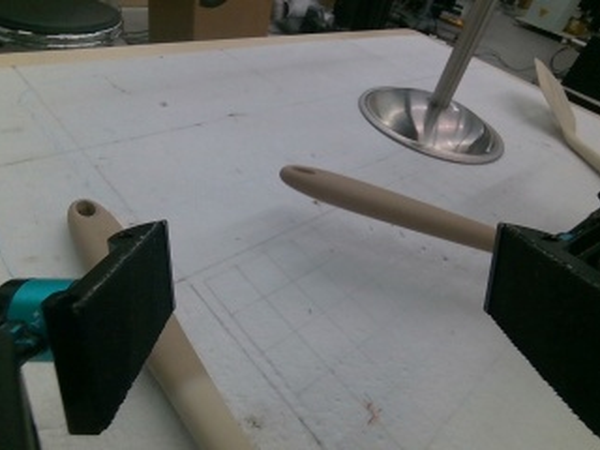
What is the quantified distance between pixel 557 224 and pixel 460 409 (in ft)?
0.680

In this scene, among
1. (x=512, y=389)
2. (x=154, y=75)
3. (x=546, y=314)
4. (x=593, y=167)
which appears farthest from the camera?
(x=593, y=167)

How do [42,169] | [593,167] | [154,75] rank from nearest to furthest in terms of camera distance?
[42,169], [154,75], [593,167]

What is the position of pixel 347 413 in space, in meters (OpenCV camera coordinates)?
(0.020, 0.078, 0.169)

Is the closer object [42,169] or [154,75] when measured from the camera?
[42,169]

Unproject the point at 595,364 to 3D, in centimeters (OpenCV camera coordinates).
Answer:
(4.8, 2.3, 6.7)

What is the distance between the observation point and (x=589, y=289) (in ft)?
0.225

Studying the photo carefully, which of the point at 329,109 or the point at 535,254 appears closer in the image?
the point at 535,254

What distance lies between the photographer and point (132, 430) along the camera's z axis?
0.146 metres

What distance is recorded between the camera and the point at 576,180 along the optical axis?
1.274ft

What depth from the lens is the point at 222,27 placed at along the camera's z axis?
173.3 centimetres

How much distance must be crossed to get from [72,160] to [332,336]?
19.1 cm

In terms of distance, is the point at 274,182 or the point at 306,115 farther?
the point at 306,115

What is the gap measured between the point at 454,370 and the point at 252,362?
98 mm

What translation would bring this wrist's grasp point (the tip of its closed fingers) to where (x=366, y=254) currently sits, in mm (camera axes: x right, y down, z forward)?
(33, 10, 131)

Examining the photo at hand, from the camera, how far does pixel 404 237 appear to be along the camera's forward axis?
26.5cm

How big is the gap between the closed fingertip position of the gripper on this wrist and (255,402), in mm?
85

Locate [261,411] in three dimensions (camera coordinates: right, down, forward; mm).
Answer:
(-15, 74, 161)

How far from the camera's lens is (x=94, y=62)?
1.155ft

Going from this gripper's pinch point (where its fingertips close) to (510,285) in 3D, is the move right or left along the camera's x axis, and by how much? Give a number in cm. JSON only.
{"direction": "right", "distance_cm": 4.0}

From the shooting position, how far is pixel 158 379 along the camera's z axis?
0.152 metres

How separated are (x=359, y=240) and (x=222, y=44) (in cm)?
31.7

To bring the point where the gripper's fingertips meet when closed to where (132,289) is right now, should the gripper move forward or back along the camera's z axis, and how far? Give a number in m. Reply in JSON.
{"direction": "back", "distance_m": 0.033}

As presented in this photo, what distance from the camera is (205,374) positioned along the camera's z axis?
15.1 centimetres

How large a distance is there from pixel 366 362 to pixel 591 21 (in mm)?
4398

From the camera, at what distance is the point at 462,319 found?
0.222 m

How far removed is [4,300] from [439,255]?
0.766ft
